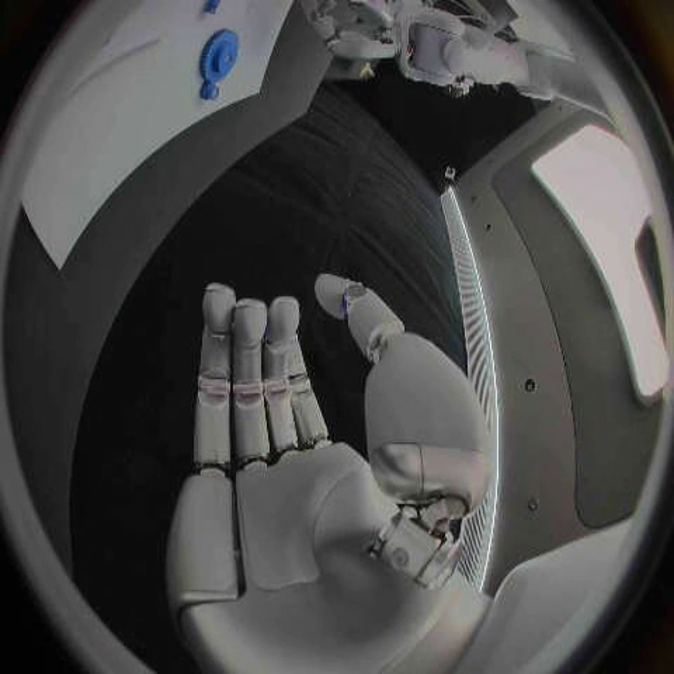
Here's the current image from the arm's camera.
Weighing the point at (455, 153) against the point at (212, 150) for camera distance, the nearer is the point at (212, 150).
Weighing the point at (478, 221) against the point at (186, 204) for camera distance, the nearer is the point at (186, 204).
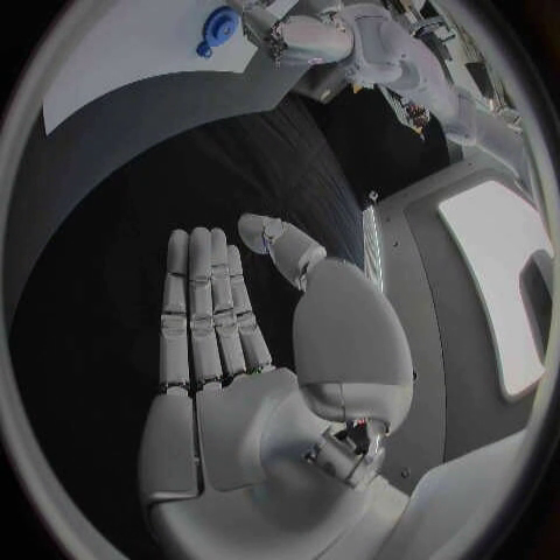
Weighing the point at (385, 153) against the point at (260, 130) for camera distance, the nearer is the point at (260, 130).
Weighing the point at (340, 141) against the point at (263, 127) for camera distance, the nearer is the point at (263, 127).
